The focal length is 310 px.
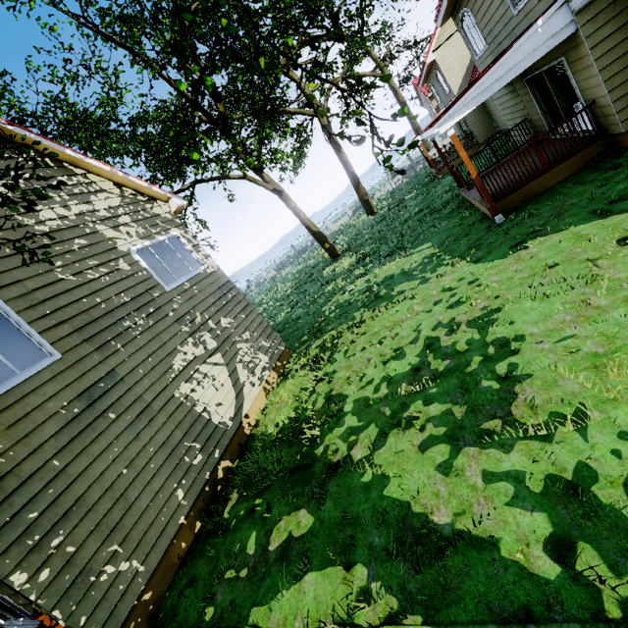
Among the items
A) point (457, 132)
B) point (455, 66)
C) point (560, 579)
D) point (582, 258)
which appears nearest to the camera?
point (560, 579)

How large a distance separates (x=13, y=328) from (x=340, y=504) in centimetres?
612

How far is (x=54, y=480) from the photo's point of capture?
4.84m

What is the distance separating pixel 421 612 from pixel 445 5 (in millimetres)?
16367

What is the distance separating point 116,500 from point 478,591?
18.0ft

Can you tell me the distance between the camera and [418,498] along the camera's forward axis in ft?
12.0

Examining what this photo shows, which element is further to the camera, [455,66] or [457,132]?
[457,132]

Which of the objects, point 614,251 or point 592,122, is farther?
point 592,122

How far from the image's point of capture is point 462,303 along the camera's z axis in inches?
257

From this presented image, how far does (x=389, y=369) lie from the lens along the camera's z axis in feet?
20.7

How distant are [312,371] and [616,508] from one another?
22.1 ft

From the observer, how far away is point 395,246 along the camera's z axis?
559 inches

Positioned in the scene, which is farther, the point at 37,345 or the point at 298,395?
the point at 298,395

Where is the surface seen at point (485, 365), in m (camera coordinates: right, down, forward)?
(2.56, 0.77, 4.69)

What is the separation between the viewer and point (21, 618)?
498cm

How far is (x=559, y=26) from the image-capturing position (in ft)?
22.1

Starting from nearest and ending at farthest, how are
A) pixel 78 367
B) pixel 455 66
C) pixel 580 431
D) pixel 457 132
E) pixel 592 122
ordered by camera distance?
pixel 580 431 < pixel 78 367 < pixel 592 122 < pixel 455 66 < pixel 457 132

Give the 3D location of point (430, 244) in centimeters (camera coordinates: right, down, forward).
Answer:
(413, -246, 1116)

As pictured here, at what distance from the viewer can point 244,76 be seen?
20625mm

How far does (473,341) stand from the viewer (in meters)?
5.31

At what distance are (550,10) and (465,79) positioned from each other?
15129mm

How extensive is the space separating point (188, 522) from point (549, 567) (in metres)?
5.91

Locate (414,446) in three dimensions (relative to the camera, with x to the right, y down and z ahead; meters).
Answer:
(1.38, 1.83, 4.31)
